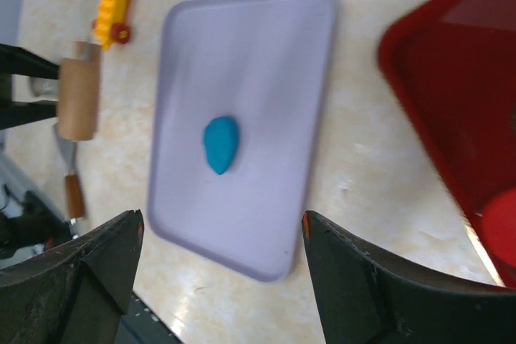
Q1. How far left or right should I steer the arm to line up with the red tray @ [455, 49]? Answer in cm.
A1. right: 18.1 cm

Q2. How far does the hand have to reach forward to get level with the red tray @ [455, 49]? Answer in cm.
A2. 14.7 cm

